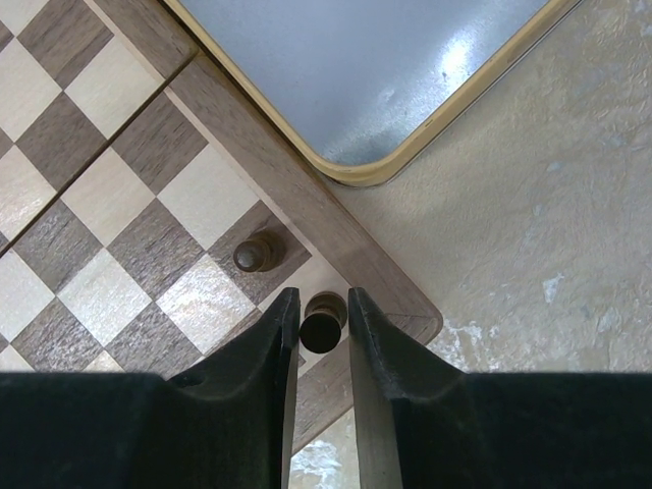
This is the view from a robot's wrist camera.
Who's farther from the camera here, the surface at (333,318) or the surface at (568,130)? surface at (568,130)
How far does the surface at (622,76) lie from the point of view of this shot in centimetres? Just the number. 18
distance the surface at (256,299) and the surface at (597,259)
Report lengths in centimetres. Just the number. 14
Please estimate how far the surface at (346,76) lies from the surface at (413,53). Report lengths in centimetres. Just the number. 3
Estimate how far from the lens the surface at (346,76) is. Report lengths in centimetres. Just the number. 19
